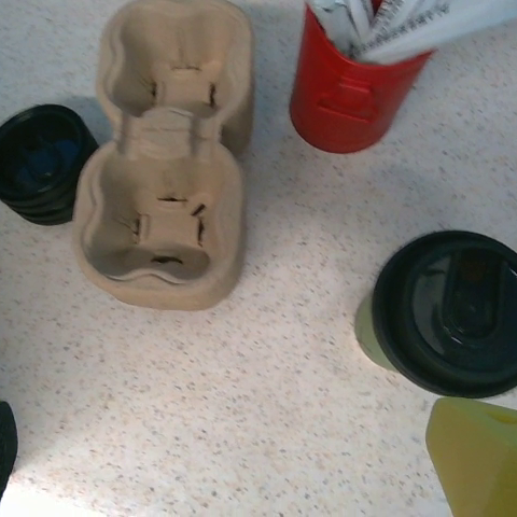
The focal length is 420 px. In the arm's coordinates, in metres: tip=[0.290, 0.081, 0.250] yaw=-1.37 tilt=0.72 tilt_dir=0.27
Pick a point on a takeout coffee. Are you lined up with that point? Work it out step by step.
Takeout coffee: at (461, 312)
Where the gripper would land if lowered straight down: (237, 389)
Gap right in the picture ≈ 0.114 m
Gap up in the picture ≈ 0.039 m
Picture right, in the arm's axes = (cos(yaw), sin(yaw)) = (cos(-1.37), sin(-1.37)) = (0.199, -0.980)
Picture up, in the arm's axes = (-sin(yaw), cos(yaw)) = (0.980, 0.199)
Move = gap right × picture right + gap up × picture up = 0.114 × (0.199, -0.980) + 0.039 × (0.980, 0.199) = (0.061, -0.104) m
New position = tip + move = (0.290, 0.081) + (0.061, -0.104) = (0.351, -0.023) m
Distance to move = √(0.061² + (-0.104)²) = 0.121 m
Lined up (within 0.02 m)? 0.121 ≥ 0.02, so no
